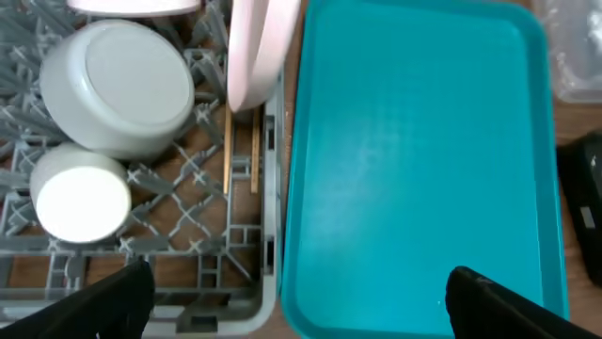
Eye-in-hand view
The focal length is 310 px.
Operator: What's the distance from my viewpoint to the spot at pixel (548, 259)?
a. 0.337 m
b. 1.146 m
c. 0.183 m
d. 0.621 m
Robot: a
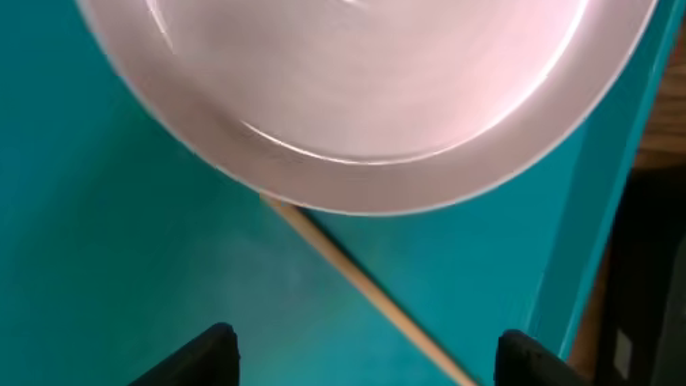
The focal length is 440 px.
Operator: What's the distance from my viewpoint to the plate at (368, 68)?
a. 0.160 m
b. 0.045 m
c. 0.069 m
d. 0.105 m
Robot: a
